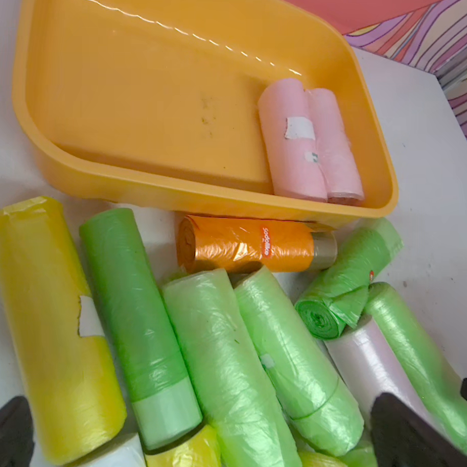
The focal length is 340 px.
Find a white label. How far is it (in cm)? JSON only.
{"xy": [89, 324], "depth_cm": 20.6}
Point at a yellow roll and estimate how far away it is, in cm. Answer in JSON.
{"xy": [27, 250], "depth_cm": 20.5}
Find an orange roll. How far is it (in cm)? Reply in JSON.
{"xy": [238, 246], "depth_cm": 27.7}
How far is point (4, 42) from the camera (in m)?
0.303
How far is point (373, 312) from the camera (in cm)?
31.8
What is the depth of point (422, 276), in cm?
42.2
